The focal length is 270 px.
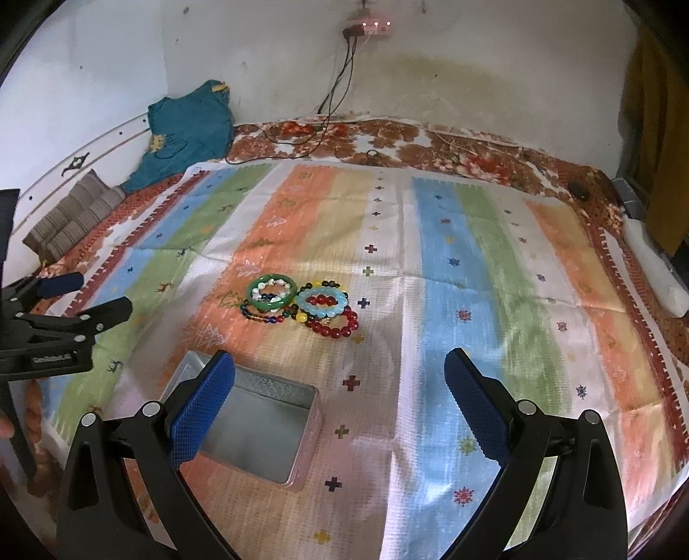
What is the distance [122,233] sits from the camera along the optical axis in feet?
1.65

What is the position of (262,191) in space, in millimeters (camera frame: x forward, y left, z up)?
(576, 190, 210)

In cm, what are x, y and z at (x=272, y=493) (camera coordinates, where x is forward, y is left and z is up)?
(18.3, 6.7, -19.8)

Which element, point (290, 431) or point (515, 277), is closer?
point (290, 431)

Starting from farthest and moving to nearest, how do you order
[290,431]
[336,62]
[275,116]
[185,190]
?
[275,116] > [336,62] > [185,190] > [290,431]

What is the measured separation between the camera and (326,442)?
0.23 m

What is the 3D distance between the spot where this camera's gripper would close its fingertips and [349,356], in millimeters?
179

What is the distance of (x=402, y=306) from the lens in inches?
13.68

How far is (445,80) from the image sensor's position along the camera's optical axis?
26.89 inches

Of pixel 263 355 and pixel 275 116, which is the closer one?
pixel 263 355

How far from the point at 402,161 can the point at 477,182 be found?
22.8 centimetres

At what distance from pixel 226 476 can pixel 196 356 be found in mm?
128

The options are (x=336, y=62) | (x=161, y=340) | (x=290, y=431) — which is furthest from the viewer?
(x=336, y=62)

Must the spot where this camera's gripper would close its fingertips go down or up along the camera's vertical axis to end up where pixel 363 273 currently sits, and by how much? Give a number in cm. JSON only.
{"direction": "up", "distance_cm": 4.8}

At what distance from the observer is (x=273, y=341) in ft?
1.04

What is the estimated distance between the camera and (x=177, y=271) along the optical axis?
39.6cm

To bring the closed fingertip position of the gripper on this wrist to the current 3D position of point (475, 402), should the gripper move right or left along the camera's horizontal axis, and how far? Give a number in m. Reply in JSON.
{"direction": "right", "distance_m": 0.047}

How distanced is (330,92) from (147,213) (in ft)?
2.49

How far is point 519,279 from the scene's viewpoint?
1.270 feet

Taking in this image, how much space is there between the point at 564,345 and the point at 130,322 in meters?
0.67

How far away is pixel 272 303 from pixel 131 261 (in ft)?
1.19

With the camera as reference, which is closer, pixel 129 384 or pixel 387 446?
pixel 387 446

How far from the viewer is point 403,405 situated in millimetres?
247

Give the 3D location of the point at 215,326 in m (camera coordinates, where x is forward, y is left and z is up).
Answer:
(0.325, 0.174, -0.061)

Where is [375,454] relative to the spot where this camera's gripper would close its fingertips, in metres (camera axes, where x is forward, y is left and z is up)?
(0.081, -0.029, -0.126)

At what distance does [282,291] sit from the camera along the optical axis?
372 millimetres

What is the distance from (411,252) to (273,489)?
38.5 cm
